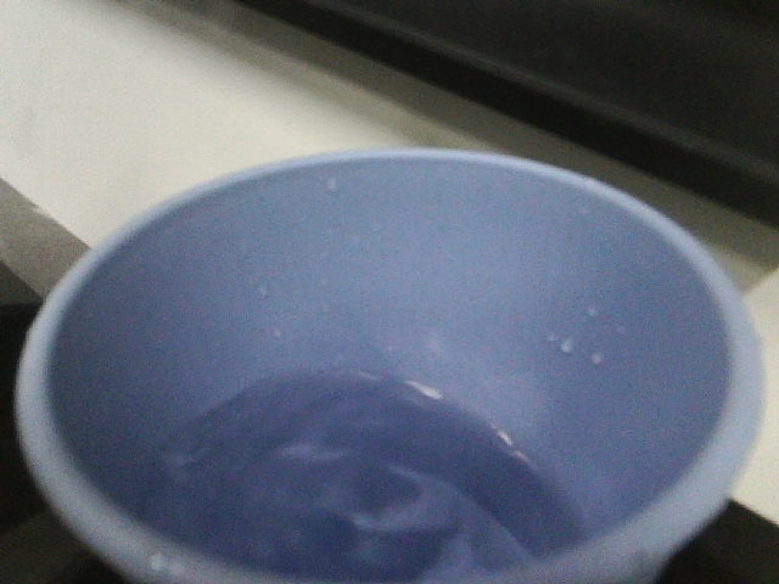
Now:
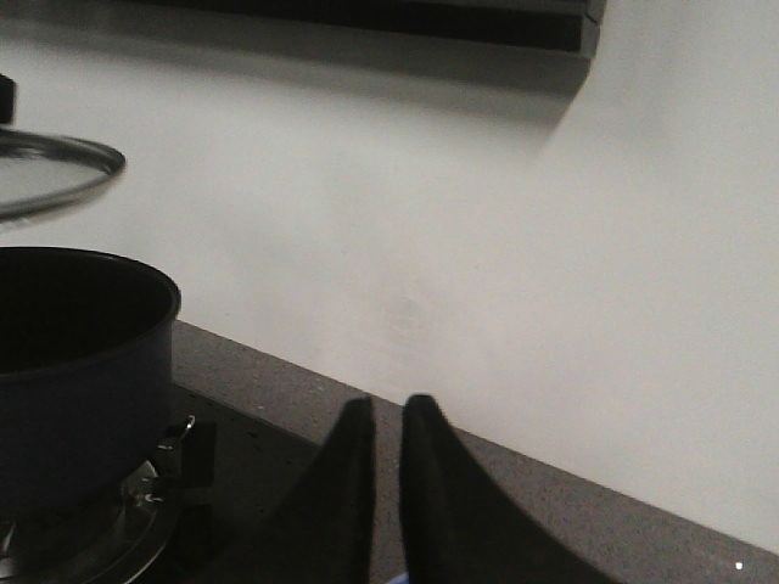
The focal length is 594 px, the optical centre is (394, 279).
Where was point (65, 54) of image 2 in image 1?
[167, 36]
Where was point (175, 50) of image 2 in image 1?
[294, 69]
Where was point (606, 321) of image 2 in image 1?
hidden
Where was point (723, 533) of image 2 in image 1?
out of view
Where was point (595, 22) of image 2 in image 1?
out of view
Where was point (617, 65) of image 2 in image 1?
out of view
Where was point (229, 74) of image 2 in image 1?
[349, 113]
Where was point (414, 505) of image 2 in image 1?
on the gripper
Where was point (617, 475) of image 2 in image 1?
out of view
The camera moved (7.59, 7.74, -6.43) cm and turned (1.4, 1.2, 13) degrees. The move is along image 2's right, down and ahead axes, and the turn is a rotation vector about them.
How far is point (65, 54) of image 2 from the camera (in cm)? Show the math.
In image 1: (167, 36)
Lens distortion: small
With the camera's turn undone = (167, 36) rotated by (-1.4, -1.2, -13) degrees = (107, 109)
Parallax in y = 109 - 54 = 55 px
Pixels from centre = 109 - 279 = -170 px
Depth = (focal length * move down - pixels from centre * move ahead) / parallax = (594 * 7.74 - (-170) * (-6.43)) / 55 = (4597.56 - 1093.1) / 55 = 3504.46 / 55 = 63.7 cm
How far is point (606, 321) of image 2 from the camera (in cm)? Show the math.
In image 1: hidden, so can't triangulate
Depth by eye ≈ 43.7 cm
